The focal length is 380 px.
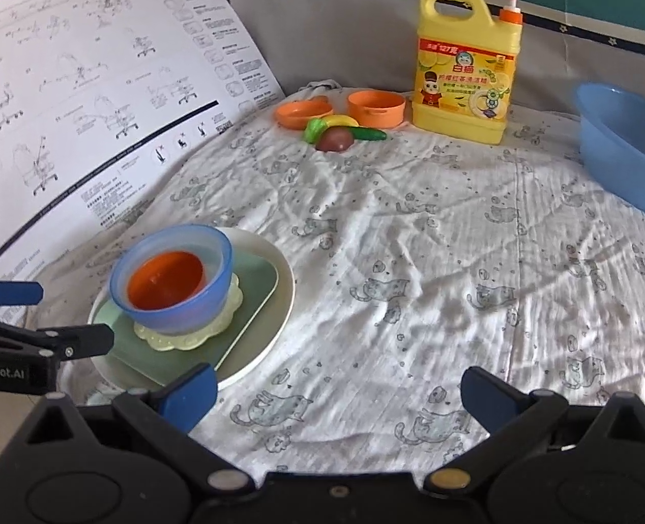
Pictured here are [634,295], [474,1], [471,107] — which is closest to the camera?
[634,295]

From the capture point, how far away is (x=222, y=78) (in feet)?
2.146

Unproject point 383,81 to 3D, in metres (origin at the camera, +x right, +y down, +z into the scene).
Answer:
(0.117, -0.359, 0.684)

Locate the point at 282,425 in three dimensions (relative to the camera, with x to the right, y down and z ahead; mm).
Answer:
(-28, 107, 233)

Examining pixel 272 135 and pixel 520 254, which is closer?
pixel 520 254

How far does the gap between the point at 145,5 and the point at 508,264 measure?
0.757 meters

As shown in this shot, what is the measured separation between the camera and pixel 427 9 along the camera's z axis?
0.442m

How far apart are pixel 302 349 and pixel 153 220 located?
26.9 cm

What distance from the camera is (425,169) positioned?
45.5 centimetres

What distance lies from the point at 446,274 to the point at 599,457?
11.24 inches

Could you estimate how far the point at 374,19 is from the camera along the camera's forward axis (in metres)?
0.611

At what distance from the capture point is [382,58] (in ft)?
2.142

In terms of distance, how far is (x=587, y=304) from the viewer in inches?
11.36

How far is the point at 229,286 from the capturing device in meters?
0.285

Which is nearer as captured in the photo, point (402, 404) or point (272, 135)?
point (402, 404)

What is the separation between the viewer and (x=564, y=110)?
0.534 m

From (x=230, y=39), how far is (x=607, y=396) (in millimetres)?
855

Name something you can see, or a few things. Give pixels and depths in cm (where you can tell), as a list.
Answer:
- orange cup (375, 107)
- orange dish (302, 114)
- yellow detergent jug (463, 73): 46.6 cm
- blue basin (643, 149)
- instruction sheet (69, 108): 43.6 cm
